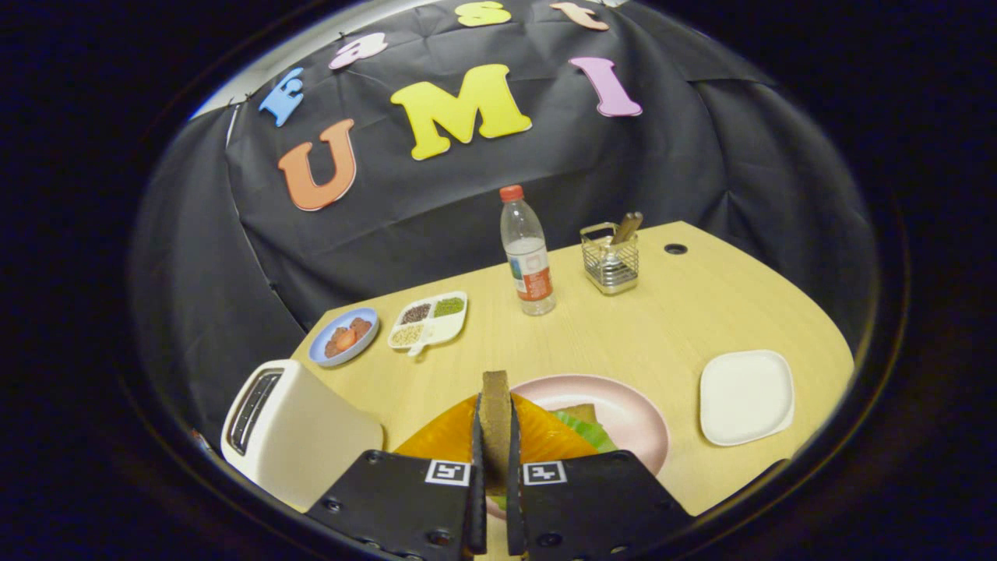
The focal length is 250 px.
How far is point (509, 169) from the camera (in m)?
0.611
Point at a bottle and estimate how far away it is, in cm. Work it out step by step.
Pixel: (524, 244)
Opposite edges: (507, 255), (545, 244)
Span in pixels = sqrt((545 - 507)^2 + (255 - 244)^2) = 40 px
True span ≈ 5.6 cm
Distance = focal length * true span / span in pixels = 250 * 5.6 / 40 = 35.0 cm
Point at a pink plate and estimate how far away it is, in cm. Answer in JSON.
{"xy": [632, 419], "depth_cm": 19.1}
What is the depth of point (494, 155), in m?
0.589
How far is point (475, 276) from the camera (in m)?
0.584
